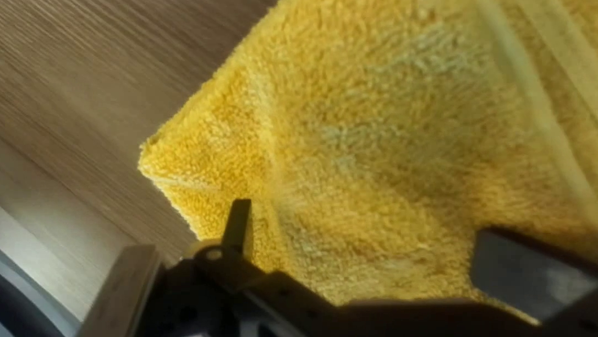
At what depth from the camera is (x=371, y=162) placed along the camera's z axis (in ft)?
0.45

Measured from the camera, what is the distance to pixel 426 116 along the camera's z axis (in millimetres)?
125

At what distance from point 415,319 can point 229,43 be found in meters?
0.12

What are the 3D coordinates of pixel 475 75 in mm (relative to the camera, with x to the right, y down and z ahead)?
(51, -27, 116)

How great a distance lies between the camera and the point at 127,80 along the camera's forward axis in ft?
0.64

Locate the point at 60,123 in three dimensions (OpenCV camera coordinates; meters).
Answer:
(-0.141, -0.027, 0.238)

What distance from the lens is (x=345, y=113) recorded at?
13.0 centimetres

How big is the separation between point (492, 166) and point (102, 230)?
0.24 meters

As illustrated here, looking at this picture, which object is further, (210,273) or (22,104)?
(22,104)

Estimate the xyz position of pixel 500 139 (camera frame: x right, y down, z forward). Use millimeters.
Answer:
(61, -9, 123)

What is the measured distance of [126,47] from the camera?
18.6 centimetres

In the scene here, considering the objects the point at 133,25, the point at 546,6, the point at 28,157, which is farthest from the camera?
the point at 28,157

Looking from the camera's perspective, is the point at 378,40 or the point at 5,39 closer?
the point at 378,40

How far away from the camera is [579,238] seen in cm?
12.5

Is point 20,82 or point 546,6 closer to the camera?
point 546,6

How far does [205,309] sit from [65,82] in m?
0.18

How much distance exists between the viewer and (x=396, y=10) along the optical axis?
0.11 m

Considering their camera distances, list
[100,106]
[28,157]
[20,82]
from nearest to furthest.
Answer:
[100,106] < [20,82] < [28,157]

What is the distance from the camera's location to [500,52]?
11.2 centimetres

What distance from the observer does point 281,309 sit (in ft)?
0.28

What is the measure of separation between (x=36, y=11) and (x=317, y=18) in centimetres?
16.7

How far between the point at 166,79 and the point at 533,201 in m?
0.15

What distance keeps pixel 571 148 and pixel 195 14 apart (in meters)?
0.14
